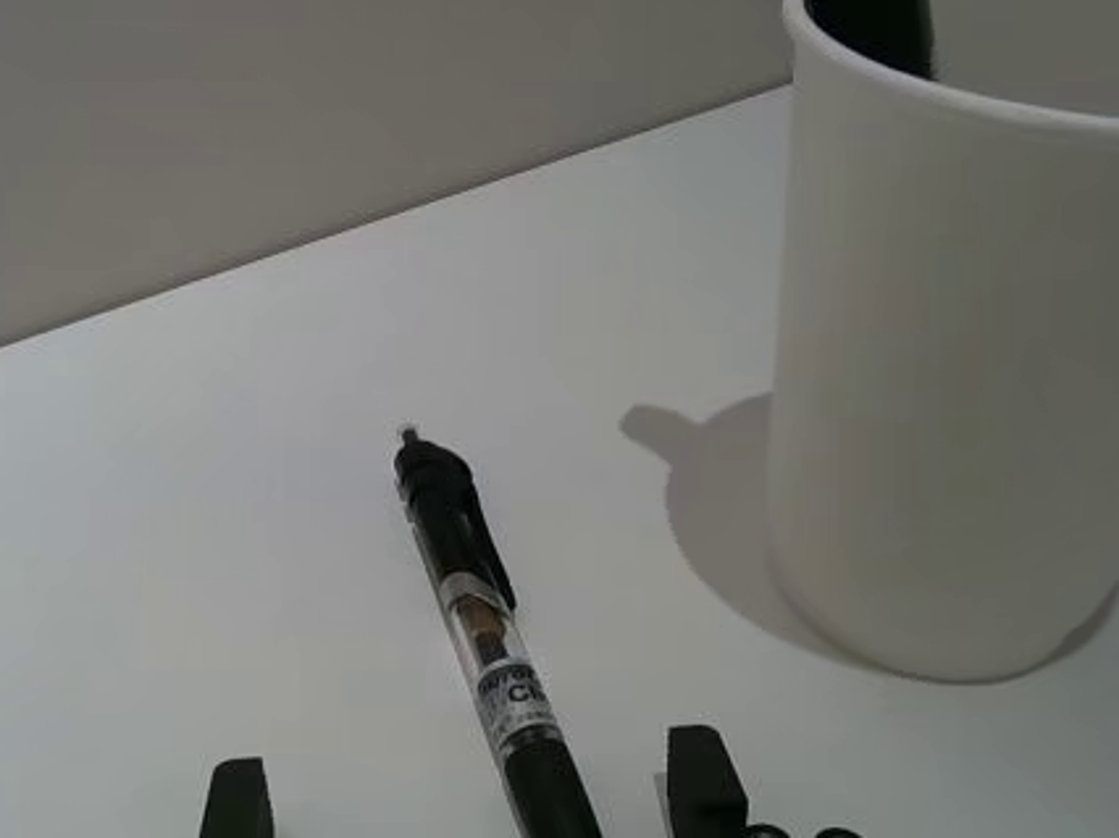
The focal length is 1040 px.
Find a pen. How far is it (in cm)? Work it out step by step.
Location: (492, 671)
Edges: (485, 735), (551, 710)
Size in the image = √((551 − 485)² + (735 − 710)²) = 71 px
True size ≈ 1.3 cm
Depth = focal length × true size ÷ size in the image = 1040 × 1.3 ÷ 71 = 19.0 cm
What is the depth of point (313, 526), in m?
0.24
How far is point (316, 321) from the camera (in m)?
0.30
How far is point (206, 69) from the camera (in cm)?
29.1
